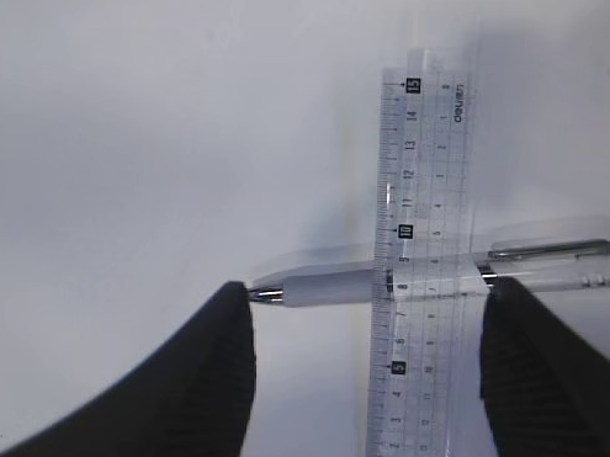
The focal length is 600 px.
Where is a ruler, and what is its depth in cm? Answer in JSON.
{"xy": [425, 97], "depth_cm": 20.1}
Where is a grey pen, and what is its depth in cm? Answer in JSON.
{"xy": [593, 261], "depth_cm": 20.8}
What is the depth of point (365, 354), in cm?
22.5
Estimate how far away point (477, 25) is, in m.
0.217
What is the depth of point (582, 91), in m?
0.214
